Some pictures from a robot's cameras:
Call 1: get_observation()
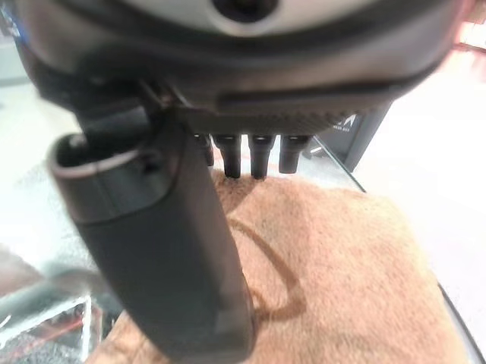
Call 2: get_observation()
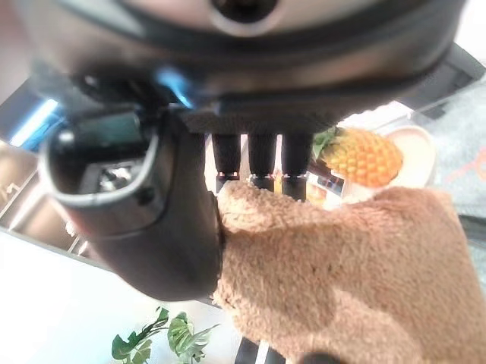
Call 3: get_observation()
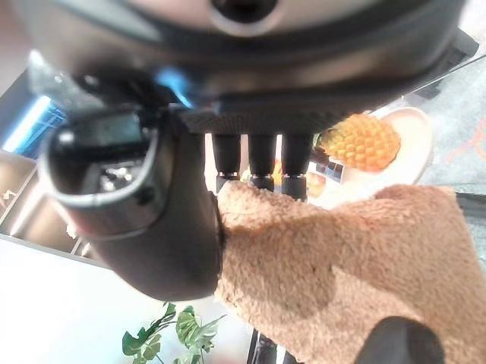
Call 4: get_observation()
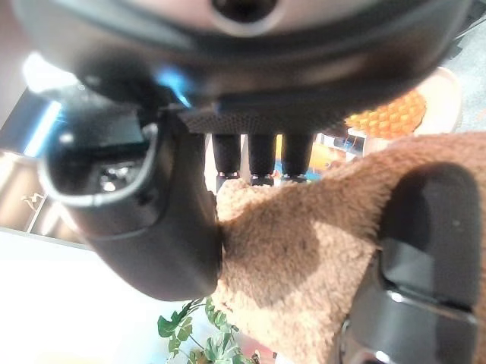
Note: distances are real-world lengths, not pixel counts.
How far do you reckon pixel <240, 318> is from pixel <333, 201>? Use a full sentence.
The real-world distance between pixel <240, 318> and pixel <333, 201> is approximately 0.061 metres.
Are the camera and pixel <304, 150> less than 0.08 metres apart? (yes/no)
No.
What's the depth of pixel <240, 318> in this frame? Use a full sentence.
Relative to the camera, pixel <240, 318> sits at a depth of 0.094 metres.
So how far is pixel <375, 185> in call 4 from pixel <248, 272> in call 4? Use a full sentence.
Pixel <248, 272> in call 4 lies at a distance from pixel <375, 185> in call 4 of about 0.054 metres.
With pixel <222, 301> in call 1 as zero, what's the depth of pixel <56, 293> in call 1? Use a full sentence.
Seen from the camera, pixel <56, 293> in call 1 lies further off than pixel <222, 301> in call 1 by about 0.090 metres.
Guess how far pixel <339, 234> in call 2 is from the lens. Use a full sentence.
Pixel <339, 234> in call 2 appears at a camera distance of 0.091 metres.
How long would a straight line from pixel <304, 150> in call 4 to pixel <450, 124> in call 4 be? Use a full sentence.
From pixel <304, 150> in call 4 to pixel <450, 124> in call 4 it is 0.339 metres.
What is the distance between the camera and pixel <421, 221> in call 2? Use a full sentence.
Seen from the camera, pixel <421, 221> in call 2 lies at a depth of 0.090 metres.
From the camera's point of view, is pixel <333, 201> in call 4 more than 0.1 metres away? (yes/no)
No.
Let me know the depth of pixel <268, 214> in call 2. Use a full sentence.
The z-distance from the camera to pixel <268, 214> in call 2 is 0.098 metres.
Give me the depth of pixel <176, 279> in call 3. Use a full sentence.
The z-distance from the camera to pixel <176, 279> in call 3 is 0.084 metres.
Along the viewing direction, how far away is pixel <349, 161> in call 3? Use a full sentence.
The distance between the lens and pixel <349, 161> in call 3 is 0.412 metres.
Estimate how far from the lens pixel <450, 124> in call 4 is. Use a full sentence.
Looking through the camera, pixel <450, 124> in call 4 is about 0.334 metres away.
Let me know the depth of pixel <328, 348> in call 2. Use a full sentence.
Along the camera's viewing axis, pixel <328, 348> in call 2 is 0.090 metres out.
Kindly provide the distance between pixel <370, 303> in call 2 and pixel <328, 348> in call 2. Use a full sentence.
The estimated distance from pixel <328, 348> in call 2 to pixel <370, 303> in call 2 is 0.025 metres.
